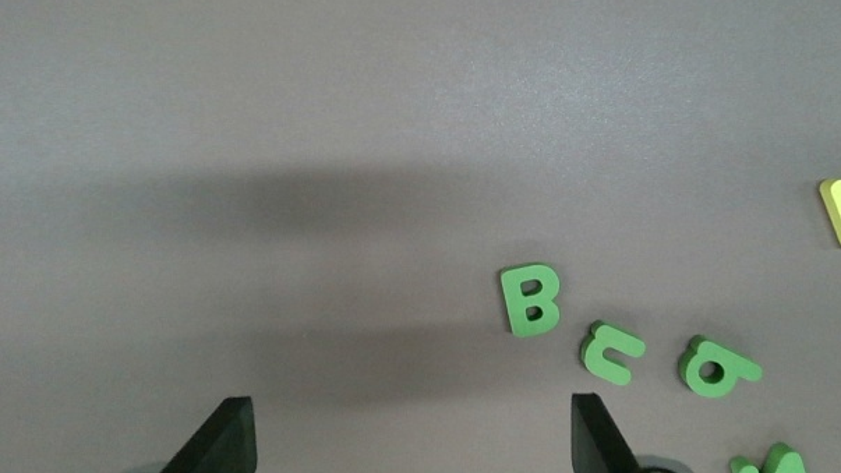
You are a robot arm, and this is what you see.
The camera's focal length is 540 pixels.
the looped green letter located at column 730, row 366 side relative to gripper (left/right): right
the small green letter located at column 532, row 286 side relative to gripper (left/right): right
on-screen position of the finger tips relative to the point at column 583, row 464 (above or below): above
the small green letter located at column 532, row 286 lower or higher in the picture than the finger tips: higher
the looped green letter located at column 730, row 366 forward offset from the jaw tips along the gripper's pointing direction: 7 centimeters
